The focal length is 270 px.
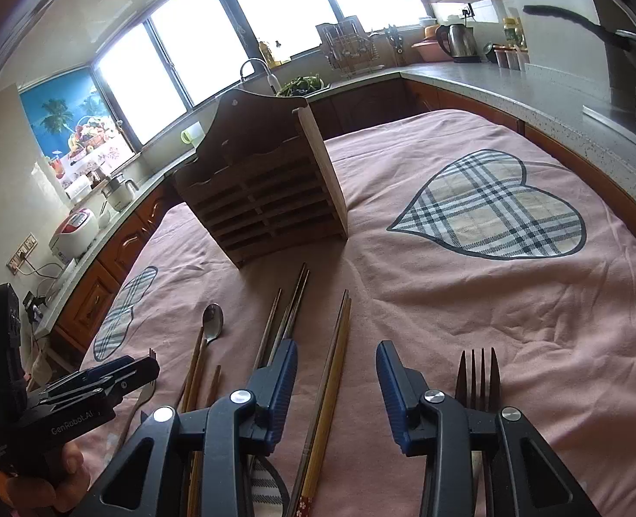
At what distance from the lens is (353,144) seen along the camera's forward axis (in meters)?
0.472

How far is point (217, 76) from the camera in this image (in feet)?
5.269

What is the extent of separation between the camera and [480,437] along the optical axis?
5.6 cm

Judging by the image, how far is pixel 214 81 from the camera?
1628mm

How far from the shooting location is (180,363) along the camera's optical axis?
0.230m

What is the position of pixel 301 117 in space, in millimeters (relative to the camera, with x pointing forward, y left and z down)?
(201, 15, -118)

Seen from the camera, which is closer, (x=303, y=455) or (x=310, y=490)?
(x=310, y=490)

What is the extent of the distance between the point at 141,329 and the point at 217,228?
0.187 metres

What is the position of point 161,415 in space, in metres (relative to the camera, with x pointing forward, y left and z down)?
(0.062, 0.050, 0.048)

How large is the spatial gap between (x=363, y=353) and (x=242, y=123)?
0.823ft

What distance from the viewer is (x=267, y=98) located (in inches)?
9.33

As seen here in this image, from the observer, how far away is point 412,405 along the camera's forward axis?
70mm

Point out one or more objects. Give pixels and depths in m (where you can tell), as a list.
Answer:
- fork (479,379): 0.118 m
- kettle (459,40)
- pink cloth (502,309): 0.145 m
- slatted wooden utensil holder (263,188): 0.240 m

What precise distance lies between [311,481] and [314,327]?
0.379ft

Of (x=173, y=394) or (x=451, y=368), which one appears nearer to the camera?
(x=451, y=368)

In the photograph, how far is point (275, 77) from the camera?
1375mm

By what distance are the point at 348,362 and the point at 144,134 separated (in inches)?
103.88

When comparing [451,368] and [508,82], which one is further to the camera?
[508,82]
